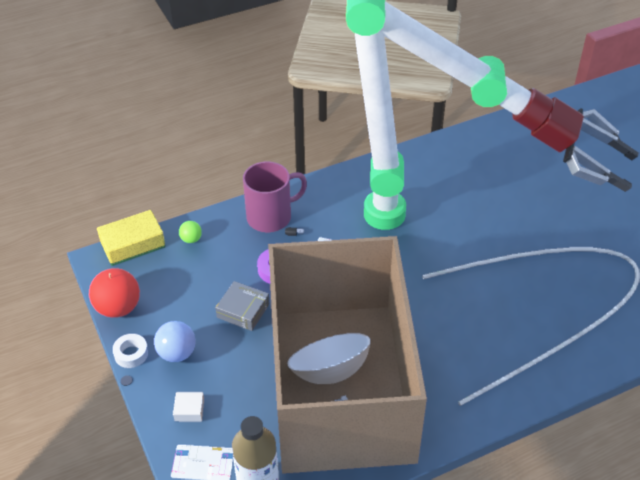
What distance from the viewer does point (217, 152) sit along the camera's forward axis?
2975mm

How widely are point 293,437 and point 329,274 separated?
30.3cm

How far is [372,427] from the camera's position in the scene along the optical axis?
129.2cm

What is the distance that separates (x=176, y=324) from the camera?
4.841 ft

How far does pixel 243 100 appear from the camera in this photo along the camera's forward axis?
3.153 meters

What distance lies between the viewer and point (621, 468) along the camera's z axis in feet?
7.228

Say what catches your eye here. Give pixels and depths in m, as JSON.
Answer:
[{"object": "ball", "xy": [190, 232], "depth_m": 1.651}, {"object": "sponge", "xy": [131, 237], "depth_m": 1.637}]

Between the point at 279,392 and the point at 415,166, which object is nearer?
the point at 279,392

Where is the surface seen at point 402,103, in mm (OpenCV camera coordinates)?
(277, -458, 3135)

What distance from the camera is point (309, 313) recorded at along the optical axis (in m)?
1.564

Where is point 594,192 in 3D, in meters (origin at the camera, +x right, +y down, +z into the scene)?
(0.517, -0.089, 1.761)

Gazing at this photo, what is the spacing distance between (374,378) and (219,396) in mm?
244

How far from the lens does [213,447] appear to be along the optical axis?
139.5 cm

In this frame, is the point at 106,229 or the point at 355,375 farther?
the point at 106,229

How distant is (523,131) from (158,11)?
2032 mm

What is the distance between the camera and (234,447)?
1.266 meters

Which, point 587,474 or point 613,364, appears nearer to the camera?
point 613,364

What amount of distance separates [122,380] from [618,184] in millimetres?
881
